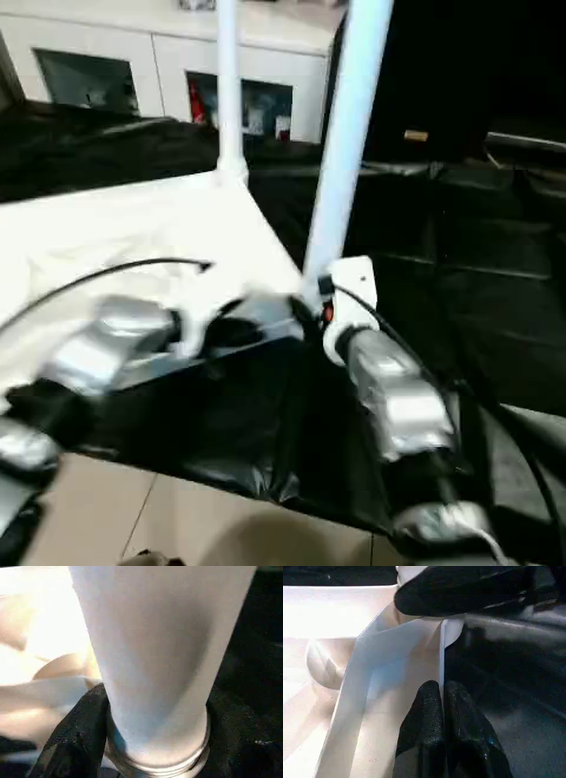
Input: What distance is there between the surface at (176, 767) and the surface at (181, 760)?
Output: approximately 4 mm
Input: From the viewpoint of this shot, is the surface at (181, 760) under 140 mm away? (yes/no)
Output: yes
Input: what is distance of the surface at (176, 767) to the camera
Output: approximately 79 mm
